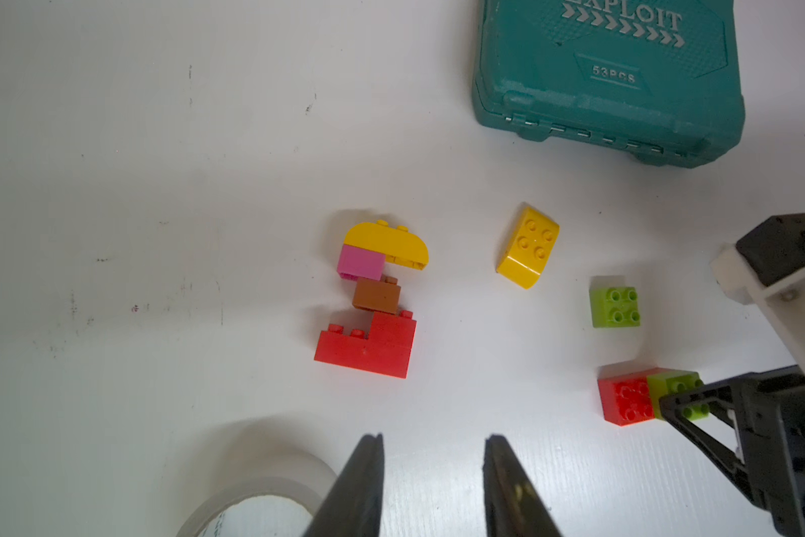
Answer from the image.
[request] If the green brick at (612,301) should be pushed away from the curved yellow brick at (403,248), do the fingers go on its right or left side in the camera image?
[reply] left
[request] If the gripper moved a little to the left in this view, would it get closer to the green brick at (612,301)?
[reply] no
